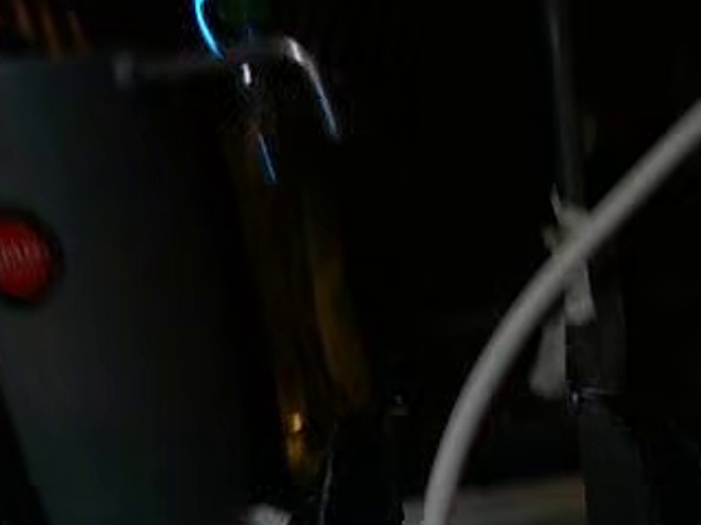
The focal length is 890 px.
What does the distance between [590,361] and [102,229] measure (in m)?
0.251

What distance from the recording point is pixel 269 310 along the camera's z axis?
0.474 meters

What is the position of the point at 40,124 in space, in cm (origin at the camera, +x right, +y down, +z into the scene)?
(-13.6, -6.1, 40.5)

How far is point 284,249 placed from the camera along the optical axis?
1.533 ft

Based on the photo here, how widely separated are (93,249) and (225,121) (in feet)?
0.305

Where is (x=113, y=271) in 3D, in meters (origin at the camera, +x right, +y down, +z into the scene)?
(-0.109, 0.004, 0.417)

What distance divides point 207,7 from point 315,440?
0.801 feet

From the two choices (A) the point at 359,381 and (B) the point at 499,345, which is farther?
(A) the point at 359,381

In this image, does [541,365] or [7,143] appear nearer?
[7,143]

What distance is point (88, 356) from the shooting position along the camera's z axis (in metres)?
0.424

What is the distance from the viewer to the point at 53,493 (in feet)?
1.477

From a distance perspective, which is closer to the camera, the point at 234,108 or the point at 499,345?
the point at 499,345

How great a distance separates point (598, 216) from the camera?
1.221ft

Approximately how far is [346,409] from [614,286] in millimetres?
159

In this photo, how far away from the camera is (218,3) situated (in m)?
0.491

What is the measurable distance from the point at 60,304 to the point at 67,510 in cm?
10.8

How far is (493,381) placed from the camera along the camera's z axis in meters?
0.362

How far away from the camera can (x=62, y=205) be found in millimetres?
409

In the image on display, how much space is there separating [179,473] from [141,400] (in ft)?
0.139

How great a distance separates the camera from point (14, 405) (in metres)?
0.450

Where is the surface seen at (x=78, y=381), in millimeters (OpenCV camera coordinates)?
(-128, 56, 427)
